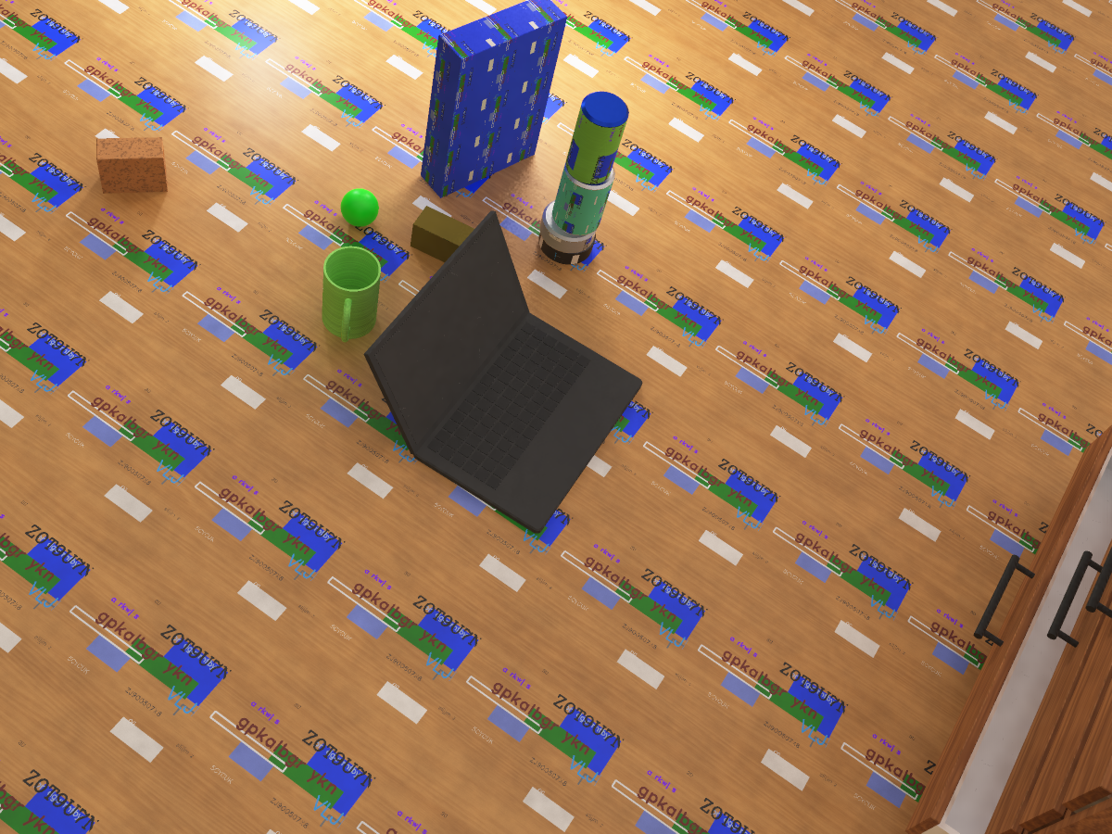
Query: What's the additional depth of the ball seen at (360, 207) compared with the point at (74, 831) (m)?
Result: about 0.46 m
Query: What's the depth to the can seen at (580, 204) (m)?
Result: about 1.78 m
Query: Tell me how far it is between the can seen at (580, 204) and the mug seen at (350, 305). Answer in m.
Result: about 0.37 m
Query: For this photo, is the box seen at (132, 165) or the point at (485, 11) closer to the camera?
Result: the box seen at (132, 165)
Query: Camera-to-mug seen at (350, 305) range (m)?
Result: about 1.67 m
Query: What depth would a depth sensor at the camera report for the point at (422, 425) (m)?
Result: about 1.67 m
